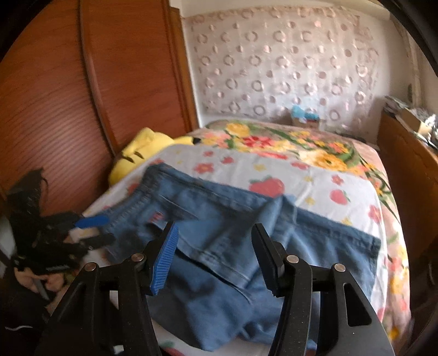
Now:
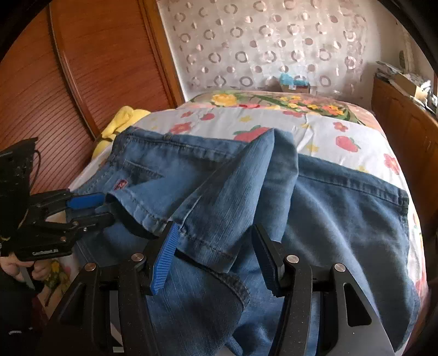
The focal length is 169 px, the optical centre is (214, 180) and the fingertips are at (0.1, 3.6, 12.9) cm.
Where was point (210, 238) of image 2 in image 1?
[235, 266]
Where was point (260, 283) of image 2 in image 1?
[263, 296]
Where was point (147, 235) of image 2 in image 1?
[187, 259]
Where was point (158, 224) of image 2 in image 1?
[197, 253]
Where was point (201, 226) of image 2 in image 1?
[228, 258]
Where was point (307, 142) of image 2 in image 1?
[306, 196]
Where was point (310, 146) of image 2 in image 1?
[308, 200]
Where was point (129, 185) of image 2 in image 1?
[166, 219]
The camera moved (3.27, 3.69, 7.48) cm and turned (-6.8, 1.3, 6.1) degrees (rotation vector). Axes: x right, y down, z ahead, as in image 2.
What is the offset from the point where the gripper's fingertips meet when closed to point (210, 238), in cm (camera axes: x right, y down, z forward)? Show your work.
Match in image 1: (235, 266)
Lens distortion: too large to triangulate
Depth ≈ 11.3 cm
Right of the camera = (x − centre x) × depth ÷ focal length = (210 − 214) × 11.3 ÷ 169 = -0.3 cm
Down from the camera = (y − centre y) × depth ÷ focal length = (238 − 180) × 11.3 ÷ 169 = 3.9 cm
From the fingertips = (right, down, depth) − fingertips = (-0.3, 3.9, 11.3) − (0.1, 3.6, 12.9) = (-0.4, 0.3, -1.6) cm
Would closing now pinch that exact spot? yes
